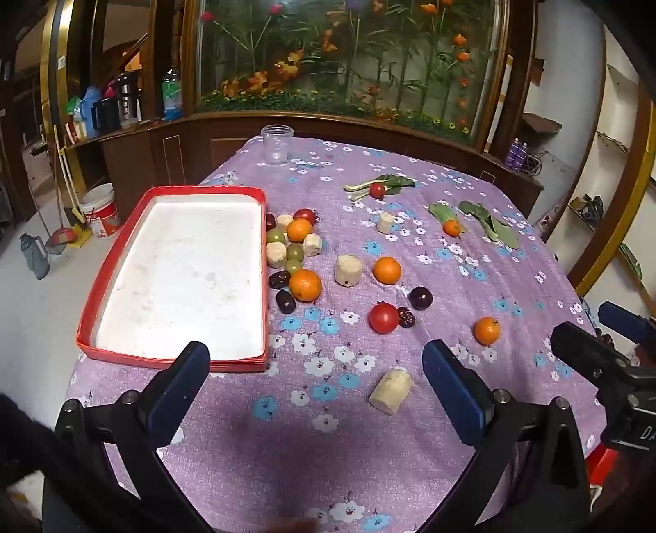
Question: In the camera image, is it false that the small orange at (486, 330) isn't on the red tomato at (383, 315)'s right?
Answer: Yes

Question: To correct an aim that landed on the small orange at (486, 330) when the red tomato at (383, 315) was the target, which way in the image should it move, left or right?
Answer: Left

